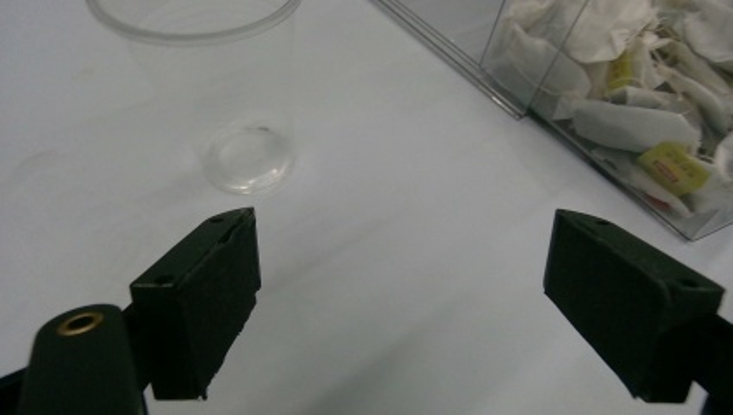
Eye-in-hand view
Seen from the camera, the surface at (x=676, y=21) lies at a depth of 0.202 metres.
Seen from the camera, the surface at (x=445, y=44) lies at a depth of 0.266 metres.
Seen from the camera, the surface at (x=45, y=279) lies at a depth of 0.168 metres.
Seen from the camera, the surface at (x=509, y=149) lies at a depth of 0.230 metres.
